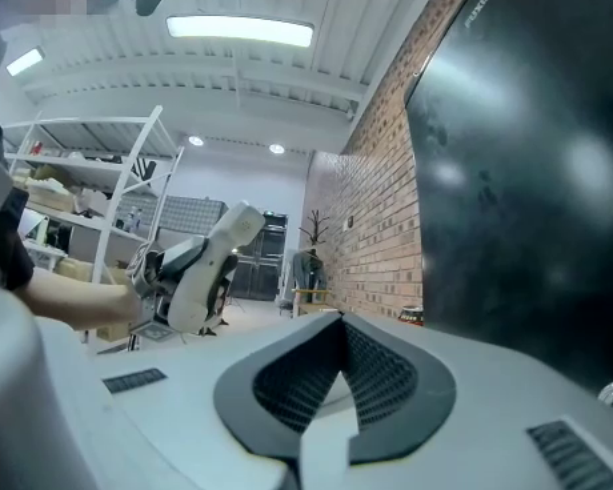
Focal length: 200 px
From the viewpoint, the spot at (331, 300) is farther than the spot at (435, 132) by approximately 1.94 meters.
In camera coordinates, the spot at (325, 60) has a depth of 1.52 meters.
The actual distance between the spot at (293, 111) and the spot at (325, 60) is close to 0.69 meters.
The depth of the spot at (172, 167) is 1.80 meters.
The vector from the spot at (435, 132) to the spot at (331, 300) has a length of 2.08 meters.
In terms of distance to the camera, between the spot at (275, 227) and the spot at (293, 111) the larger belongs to the spot at (275, 227).
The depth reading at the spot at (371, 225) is 1.32 meters.
